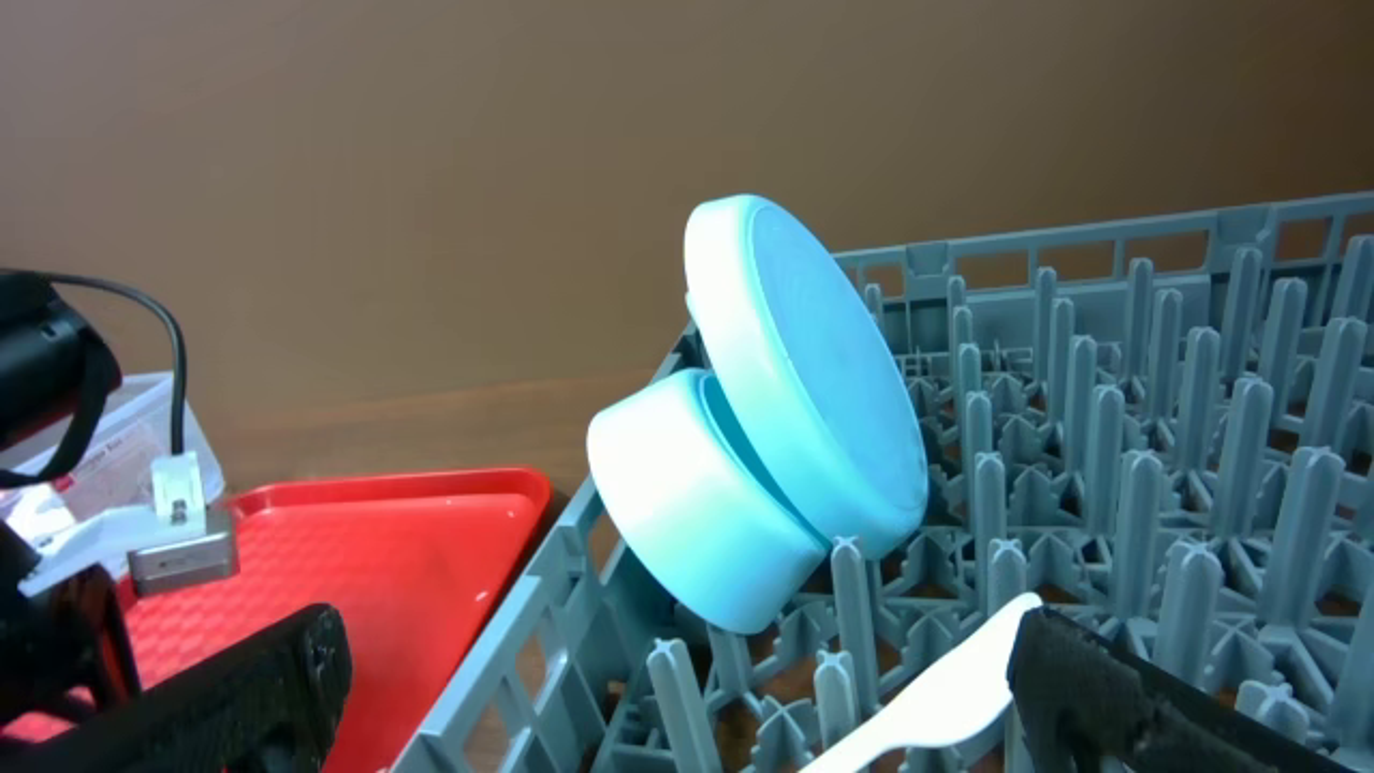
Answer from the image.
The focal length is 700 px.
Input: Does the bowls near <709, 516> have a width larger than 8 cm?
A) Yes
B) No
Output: B
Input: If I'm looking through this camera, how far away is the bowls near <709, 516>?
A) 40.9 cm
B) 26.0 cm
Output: B
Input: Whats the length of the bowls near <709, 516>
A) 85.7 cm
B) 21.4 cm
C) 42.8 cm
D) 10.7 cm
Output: D
